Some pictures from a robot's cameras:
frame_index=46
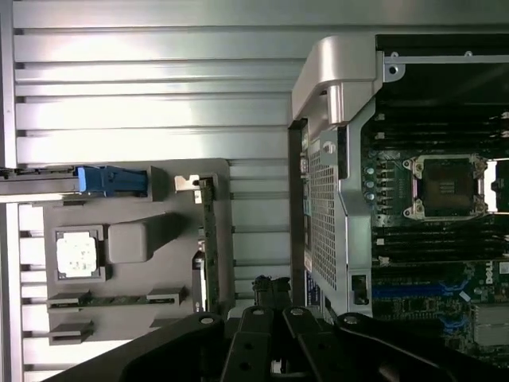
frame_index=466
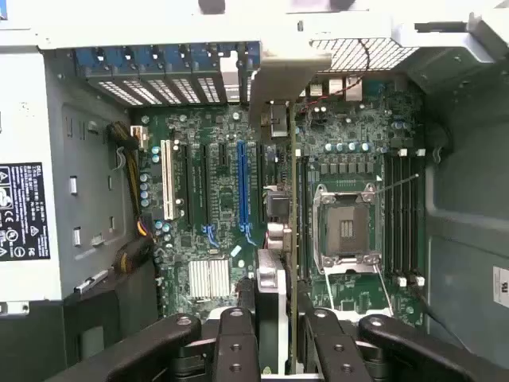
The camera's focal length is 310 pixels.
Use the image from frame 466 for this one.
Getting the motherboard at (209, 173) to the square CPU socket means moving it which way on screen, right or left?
right
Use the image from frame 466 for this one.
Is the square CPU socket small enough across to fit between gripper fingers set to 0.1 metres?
yep
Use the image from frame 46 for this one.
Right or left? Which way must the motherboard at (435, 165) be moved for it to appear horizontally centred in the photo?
left
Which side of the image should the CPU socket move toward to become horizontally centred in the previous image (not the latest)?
left
